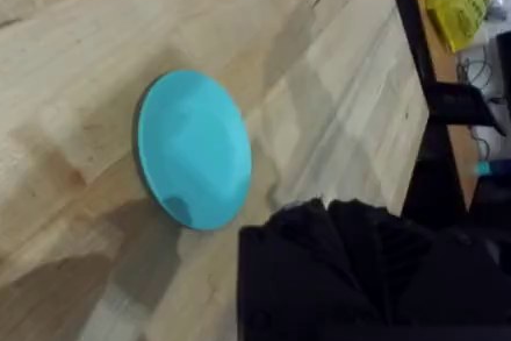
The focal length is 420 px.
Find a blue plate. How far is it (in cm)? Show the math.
Position in the image: (192, 140)
Opposite edges: (174, 71), (214, 228)
Apparent size = sqrt((214 - 174)**2 + (228 - 71)**2) = 162 px
True size ~ 11.3 cm
Depth = focal length * true size / apparent size = 420 * 11.3 / 162 = 29.3 cm
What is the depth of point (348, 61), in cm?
56.5
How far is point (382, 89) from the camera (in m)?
0.66
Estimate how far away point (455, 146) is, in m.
1.82
